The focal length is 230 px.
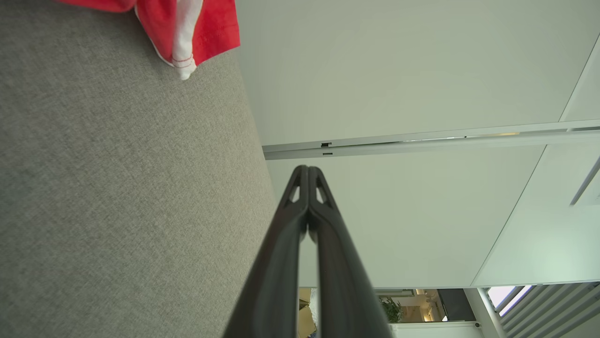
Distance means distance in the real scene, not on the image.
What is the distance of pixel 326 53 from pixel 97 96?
539mm

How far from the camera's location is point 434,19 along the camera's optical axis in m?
0.511

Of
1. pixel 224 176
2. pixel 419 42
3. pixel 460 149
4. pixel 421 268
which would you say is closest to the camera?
pixel 224 176

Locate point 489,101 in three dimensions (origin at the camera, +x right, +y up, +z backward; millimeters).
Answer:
(538, 172, -632)

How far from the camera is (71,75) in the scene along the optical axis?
120 mm

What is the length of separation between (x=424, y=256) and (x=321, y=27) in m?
1.081

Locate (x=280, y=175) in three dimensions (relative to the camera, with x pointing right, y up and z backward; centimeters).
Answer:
(-7.1, -4.9, -86.5)

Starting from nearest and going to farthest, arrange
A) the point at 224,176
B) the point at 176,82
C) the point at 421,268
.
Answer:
the point at 176,82
the point at 224,176
the point at 421,268

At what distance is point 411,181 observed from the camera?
82.8cm

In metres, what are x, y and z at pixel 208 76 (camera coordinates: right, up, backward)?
(-0.103, 0.098, -0.260)

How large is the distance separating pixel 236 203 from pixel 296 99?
445 millimetres

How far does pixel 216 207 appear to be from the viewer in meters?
0.254

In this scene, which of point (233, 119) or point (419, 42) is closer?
point (233, 119)

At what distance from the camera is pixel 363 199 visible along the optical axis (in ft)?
2.959

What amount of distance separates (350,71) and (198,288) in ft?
1.897

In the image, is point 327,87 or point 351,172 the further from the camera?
point 351,172

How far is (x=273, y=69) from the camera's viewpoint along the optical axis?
612mm

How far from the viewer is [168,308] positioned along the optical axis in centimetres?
17.7

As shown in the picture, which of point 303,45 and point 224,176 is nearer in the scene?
point 224,176

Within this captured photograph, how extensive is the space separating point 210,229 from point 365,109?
569 mm

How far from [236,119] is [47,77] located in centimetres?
22.0

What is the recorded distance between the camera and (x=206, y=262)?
0.229m

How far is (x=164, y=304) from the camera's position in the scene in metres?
0.174
